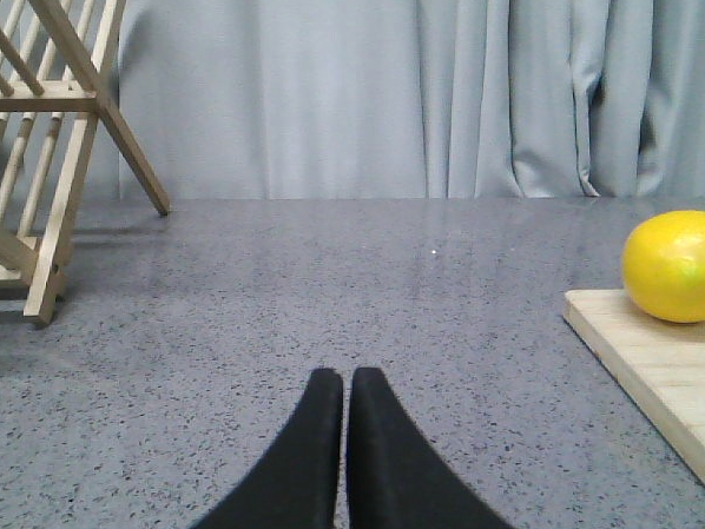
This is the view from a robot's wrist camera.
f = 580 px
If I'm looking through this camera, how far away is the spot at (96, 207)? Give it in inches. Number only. 26.3
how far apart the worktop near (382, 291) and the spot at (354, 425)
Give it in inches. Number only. 13.7
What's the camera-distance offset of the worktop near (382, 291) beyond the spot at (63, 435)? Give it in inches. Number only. 6.3
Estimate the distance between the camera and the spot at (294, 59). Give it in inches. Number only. 26.1
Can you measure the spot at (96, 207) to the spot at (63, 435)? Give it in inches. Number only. 17.5
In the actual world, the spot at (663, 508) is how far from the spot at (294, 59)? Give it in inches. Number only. 22.5
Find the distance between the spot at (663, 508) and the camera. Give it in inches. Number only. 9.3
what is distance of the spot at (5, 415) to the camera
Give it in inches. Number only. 11.6
